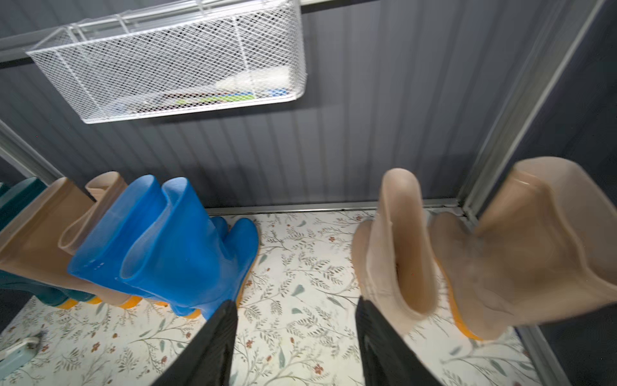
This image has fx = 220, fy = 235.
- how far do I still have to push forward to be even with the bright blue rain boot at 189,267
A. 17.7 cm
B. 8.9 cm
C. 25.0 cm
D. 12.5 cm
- A
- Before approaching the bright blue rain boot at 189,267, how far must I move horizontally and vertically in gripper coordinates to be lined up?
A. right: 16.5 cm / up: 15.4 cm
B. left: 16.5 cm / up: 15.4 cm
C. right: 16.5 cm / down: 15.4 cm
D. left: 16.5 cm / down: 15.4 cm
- D
